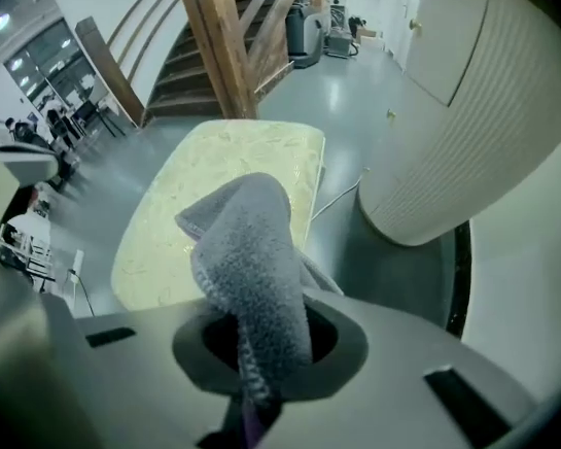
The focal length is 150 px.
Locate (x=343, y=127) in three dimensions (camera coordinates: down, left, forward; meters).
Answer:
(-0.584, -0.390, 0.805)

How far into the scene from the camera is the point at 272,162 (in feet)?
0.588

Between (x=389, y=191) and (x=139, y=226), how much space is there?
1.884 feet

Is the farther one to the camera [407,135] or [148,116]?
[148,116]

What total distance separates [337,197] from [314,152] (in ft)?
1.603

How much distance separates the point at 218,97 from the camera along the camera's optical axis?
63.7 centimetres

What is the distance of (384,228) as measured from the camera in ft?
1.635

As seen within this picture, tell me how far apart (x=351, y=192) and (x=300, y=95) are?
3.153ft

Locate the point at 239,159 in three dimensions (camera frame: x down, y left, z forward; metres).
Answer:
(-0.084, 0.053, 0.186)

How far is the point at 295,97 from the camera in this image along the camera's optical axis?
979 mm

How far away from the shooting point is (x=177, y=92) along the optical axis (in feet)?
3.385

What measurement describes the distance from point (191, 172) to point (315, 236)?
0.485 m

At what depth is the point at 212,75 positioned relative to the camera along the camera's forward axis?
1.699 feet

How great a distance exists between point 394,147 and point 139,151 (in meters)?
1.720

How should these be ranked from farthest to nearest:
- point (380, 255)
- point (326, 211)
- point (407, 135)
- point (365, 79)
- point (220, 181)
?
point (365, 79) → point (326, 211) → point (380, 255) → point (407, 135) → point (220, 181)

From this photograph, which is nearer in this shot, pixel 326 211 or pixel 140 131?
pixel 326 211

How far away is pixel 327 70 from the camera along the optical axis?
3.931ft

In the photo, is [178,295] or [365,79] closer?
[178,295]

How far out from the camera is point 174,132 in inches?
38.59

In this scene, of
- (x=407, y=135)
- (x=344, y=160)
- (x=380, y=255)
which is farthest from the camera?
(x=344, y=160)

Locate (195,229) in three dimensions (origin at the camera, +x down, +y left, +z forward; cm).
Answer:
(0.5, 7.3, 12.3)

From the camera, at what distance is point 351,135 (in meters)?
0.772

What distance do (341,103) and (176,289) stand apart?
1.349 m
